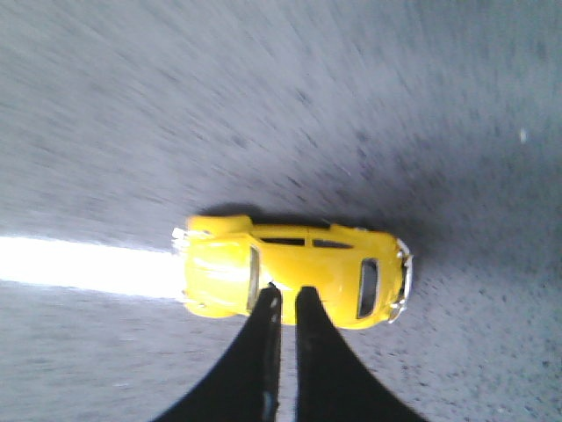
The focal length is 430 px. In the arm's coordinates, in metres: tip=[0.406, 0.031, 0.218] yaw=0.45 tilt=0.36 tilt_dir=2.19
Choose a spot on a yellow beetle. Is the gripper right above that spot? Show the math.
Yellow beetle: at (357, 268)
Spot straight below the gripper: (295, 274)
Gap right in the image ≈ 0.027 m
Gap up in the image ≈ 0.001 m
Image right, in the arm's axes = (cos(yaw), sin(yaw)) = (cos(0.45), sin(0.45)) = (0.900, 0.435)
Image up, in the arm's axes = (-sin(yaw), cos(yaw)) = (-0.435, 0.900)
Move = gap right * image right + gap up * image up = 0.027 * (0.900, 0.435) + 0.001 * (-0.435, 0.900) = (0.024, 0.013) m
New position = tip + move = (0.406, 0.031) + (0.024, 0.013) = (0.430, 0.044) m
Distance to move = sqrt(0.024^2 + 0.013^2) = 0.027 m
Lined up (within 0.02 m)? 0.027 >= 0.02, so no
